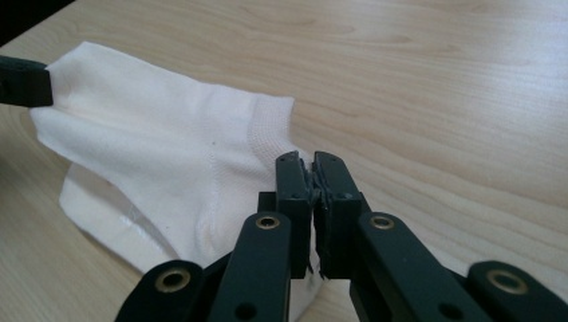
The surface at (15,62) sits deeper in the scene than the surface at (174,167), by 3.7 centimetres.
From the camera's viewpoint, the farther of the surface at (284,55) and the surface at (216,23) is the surface at (216,23).
In the real scene, the surface at (334,36) and the surface at (15,62) are separated by 23.0 centimetres, point to point.
Along the optical axis, the surface at (423,74) is offset behind the surface at (224,130) by 8.6 centimetres.
